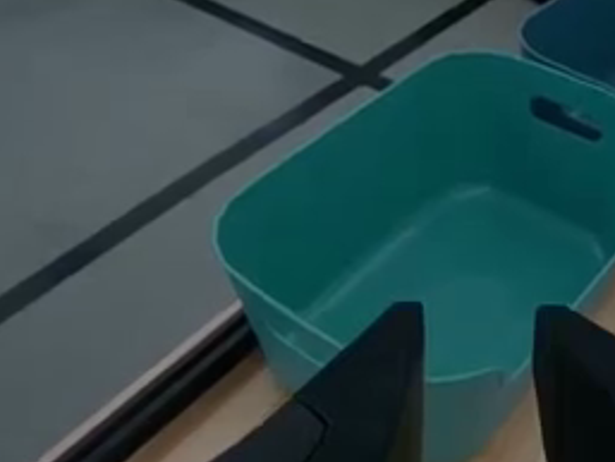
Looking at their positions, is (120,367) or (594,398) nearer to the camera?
(594,398)

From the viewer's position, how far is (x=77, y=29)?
2626mm

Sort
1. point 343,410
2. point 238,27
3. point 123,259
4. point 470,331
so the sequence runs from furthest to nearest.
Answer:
1. point 238,27
2. point 123,259
3. point 470,331
4. point 343,410

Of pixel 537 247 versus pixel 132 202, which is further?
pixel 132 202

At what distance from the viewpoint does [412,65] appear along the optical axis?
2.344m

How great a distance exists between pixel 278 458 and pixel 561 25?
2.051 feet

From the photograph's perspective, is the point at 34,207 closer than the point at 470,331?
No

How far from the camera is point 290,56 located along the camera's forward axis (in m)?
2.422

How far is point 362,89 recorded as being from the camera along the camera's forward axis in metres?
2.260

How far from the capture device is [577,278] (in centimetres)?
53.8

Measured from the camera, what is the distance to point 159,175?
2039 mm

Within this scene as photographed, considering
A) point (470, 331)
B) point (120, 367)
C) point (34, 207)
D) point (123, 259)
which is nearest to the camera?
point (470, 331)

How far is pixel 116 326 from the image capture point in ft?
5.523

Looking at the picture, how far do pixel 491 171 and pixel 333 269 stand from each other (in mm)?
157

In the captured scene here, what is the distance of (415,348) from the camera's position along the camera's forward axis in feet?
0.293

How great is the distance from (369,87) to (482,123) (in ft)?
5.664

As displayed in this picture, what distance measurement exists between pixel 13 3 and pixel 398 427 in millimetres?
3004

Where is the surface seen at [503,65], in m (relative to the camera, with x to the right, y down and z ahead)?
(0.142, -0.119, 0.543)

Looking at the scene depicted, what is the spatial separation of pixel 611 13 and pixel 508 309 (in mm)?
320

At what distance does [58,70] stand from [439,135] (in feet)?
6.848

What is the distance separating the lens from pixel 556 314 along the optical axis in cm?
9.8

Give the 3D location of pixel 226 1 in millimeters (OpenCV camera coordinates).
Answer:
(-269, -791, 2711)

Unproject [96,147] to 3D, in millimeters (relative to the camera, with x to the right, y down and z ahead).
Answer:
(-544, -223, 2145)
